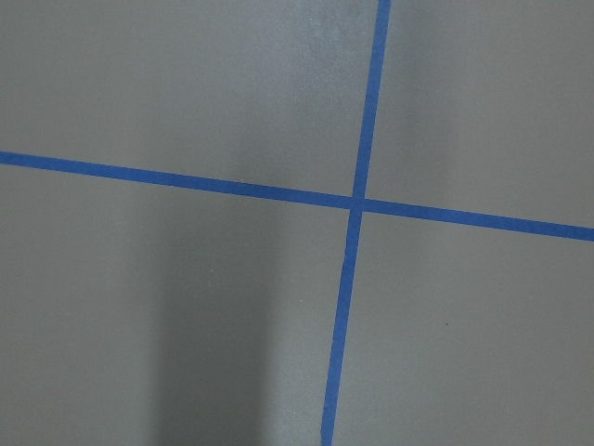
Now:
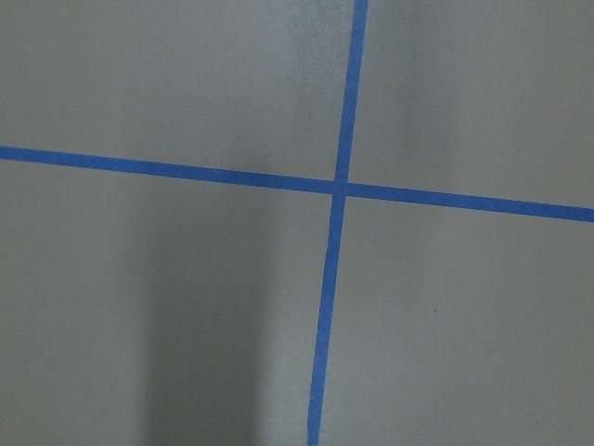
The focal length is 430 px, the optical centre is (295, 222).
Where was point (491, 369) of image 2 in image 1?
[499, 381]
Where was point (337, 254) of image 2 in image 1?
[353, 266]
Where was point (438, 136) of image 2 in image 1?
[452, 156]
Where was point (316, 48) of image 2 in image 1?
[336, 70]
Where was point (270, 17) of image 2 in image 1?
[294, 39]
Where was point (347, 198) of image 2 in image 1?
[364, 213]
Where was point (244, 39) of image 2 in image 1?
[268, 59]
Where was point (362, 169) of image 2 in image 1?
[379, 186]
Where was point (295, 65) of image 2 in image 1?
[316, 85]
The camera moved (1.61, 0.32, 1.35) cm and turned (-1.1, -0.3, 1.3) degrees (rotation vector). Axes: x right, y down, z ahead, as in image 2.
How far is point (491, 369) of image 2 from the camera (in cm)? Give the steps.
In image 1: (499, 381)
Lens distortion: small
Corrected for the turn = (499, 381) rotated by (1.1, 0.3, -1.3) degrees = (504, 367)
Parallax in x = 504 - 491 = 13 px
Pixels from centre = 504 - 295 = 209 px
Depth = (focal length × move right - pixels from centre × move ahead) / parallax = (430 × 1.61 - 209 × 1.35) / 13 = (692.3 - 282.15) / 13 = 410.15 / 13 = 31.5 cm
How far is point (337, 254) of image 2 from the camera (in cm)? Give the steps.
In image 1: (353, 266)
Lens distortion: small
Corrected for the turn = (353, 266) rotated by (1.1, 0.3, -1.3) degrees = (356, 256)
Parallax in x = 356 - 337 = 19 px
Pixels from centre = 356 - 295 = 61 px
Depth = (focal length × move right - pixels from centre × move ahead) / parallax = (430 × 1.61 - 61 × 1.35) / 19 = (692.3 - 82.35) / 19 = 609.95 / 19 = 32.1 cm
